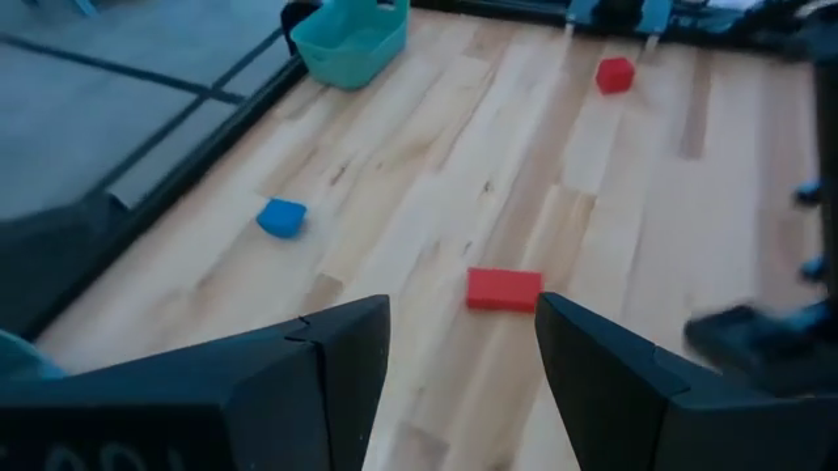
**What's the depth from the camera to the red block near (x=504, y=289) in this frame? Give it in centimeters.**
34.4

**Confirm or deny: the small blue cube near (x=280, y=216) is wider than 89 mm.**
No

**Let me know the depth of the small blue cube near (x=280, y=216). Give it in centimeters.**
40.3

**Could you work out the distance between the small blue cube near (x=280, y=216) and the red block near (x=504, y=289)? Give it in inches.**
8.6

